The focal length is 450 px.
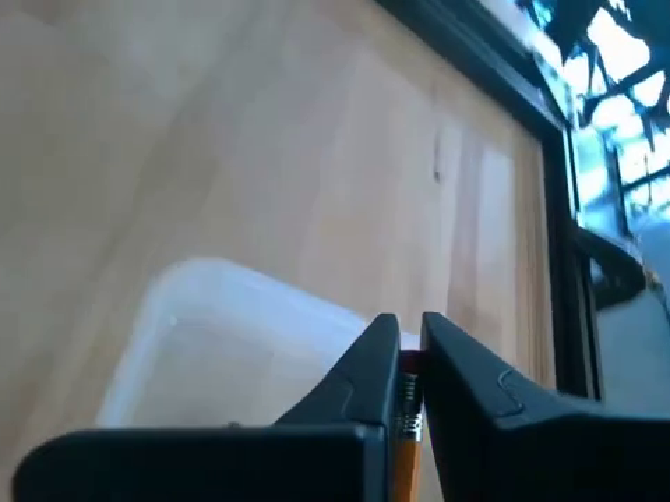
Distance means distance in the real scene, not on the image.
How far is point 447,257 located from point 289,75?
0.433 ft

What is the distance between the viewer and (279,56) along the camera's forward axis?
24.1 cm

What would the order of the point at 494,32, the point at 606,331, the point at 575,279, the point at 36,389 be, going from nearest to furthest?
1. the point at 36,389
2. the point at 575,279
3. the point at 494,32
4. the point at 606,331

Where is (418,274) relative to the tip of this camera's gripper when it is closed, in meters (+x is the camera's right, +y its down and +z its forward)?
(0.027, -0.007, 0.130)

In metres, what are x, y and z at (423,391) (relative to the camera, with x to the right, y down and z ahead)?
(0.018, 0.029, 0.091)

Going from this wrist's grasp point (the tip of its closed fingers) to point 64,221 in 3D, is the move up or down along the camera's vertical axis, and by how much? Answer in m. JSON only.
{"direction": "up", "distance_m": 0.029}

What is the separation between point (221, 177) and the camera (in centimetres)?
19.3

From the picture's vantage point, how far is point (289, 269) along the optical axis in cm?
19.5

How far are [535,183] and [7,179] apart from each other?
1.106 feet

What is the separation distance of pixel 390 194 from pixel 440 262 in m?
0.048

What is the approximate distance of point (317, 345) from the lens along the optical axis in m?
0.189

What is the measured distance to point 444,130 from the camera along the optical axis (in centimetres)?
30.7

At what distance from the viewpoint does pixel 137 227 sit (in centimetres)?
16.6

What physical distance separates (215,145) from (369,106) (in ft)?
0.358

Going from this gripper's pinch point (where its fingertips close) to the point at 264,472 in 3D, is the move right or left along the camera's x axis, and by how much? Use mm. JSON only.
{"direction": "left", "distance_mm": 23}

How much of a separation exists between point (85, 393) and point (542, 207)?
32.4 centimetres

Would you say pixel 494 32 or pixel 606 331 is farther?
pixel 606 331

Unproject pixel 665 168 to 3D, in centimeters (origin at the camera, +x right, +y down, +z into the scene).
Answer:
(220.7, -55.6, 286.1)

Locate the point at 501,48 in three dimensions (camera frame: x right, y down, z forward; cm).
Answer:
(14.2, -17.3, 37.5)

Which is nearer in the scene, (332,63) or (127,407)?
(127,407)

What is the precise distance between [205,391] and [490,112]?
1.005ft

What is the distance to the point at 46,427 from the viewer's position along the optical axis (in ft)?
0.430

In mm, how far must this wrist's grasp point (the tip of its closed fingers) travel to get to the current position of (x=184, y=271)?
96

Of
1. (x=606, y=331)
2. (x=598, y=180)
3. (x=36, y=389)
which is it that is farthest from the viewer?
(x=598, y=180)

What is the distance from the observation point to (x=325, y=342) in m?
0.191

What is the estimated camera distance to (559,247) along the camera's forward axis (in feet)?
1.061

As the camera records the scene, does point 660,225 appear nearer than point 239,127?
No
